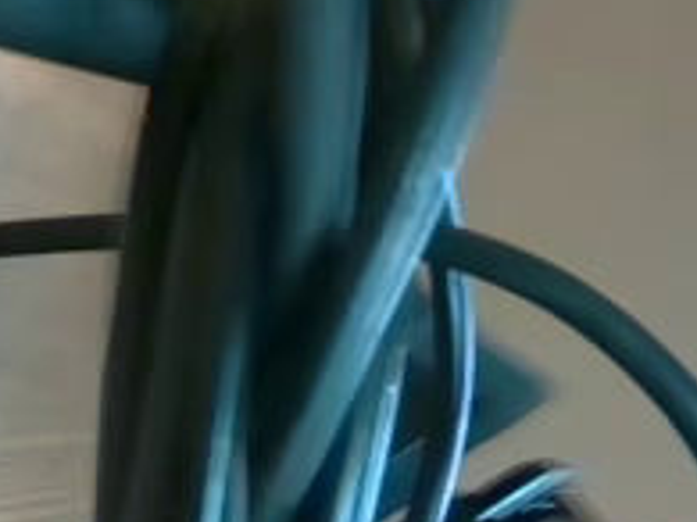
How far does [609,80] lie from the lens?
845mm

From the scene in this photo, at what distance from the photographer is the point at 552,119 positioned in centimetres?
85.2

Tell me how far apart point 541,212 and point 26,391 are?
0.50 metres

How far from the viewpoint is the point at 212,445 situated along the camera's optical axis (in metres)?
0.07

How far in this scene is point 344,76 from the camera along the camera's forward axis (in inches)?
2.97

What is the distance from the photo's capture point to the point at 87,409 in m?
0.48

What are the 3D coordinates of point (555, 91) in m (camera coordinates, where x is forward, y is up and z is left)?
(0.853, 0.122, -0.144)

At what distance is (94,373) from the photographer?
47.3 centimetres

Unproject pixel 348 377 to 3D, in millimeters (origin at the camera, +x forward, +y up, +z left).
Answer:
(75, -7, 0)

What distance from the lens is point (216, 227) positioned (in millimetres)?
74

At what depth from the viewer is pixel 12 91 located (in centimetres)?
35.0

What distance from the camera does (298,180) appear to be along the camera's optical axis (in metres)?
0.07

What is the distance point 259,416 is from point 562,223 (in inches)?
30.90

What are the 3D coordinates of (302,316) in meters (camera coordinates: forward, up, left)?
(0.075, -0.003, 0.003)

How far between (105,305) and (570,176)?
47.0 centimetres
